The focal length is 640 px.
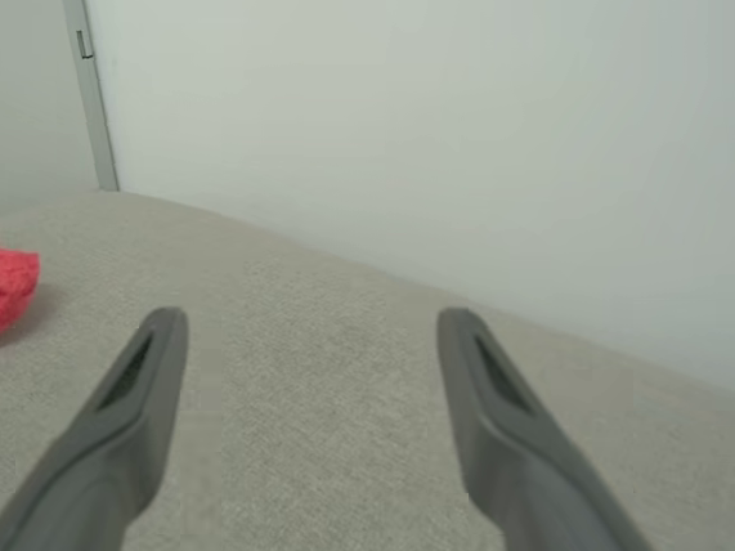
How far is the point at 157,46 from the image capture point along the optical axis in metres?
0.76

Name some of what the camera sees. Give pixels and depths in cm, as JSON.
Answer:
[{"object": "corner post", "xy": [79, 26], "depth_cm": 79.2}]

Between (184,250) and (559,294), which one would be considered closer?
(184,250)

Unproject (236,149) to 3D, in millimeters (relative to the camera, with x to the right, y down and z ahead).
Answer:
(-161, -154, 758)

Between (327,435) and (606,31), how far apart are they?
1.243 feet

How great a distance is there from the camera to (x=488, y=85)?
0.56 meters

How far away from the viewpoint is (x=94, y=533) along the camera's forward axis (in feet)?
0.22

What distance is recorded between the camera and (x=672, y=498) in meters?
0.31

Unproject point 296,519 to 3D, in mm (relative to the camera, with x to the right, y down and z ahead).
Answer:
(-32, 109, 277)

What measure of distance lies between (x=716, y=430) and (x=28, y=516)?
14.95 inches

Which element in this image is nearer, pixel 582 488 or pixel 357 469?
pixel 582 488

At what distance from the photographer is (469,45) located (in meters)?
0.56

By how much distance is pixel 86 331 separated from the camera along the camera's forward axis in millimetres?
390

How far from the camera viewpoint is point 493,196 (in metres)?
0.60

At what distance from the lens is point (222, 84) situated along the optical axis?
72.8 centimetres

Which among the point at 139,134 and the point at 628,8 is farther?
the point at 139,134

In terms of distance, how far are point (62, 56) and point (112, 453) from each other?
0.86 metres

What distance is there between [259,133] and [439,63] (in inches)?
9.50
